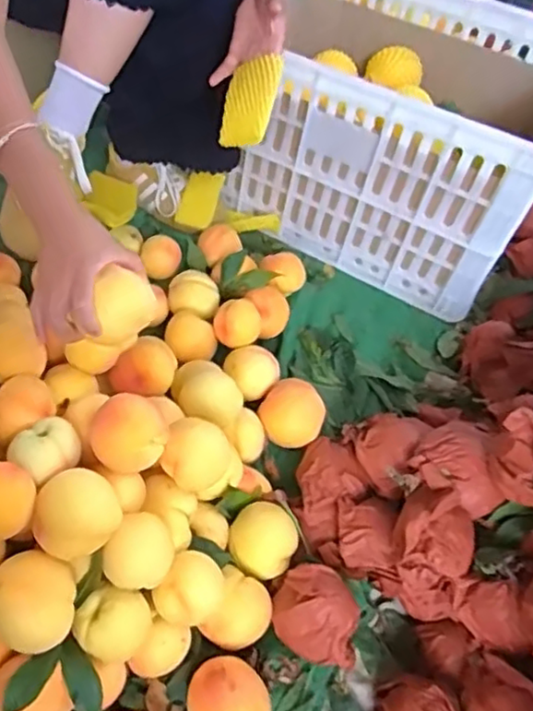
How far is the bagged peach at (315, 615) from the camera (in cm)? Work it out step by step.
Edge pixels: (317, 563), (317, 664)
True size ~ 10.0 cm
Size in pixels = 664 - 563 = 101 px
Focal length ~ 650 px
Distance = focal length * true size / size in pixels = 650 * 10.0 / 101 = 64.4 cm
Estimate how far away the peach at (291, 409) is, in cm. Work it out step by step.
Edge pixels: (291, 378), (291, 449)
True size ~ 8.9 cm
Size in pixels = 449 - 378 = 71 px
Distance = focal length * true size / size in pixels = 650 * 8.9 / 71 = 81.5 cm
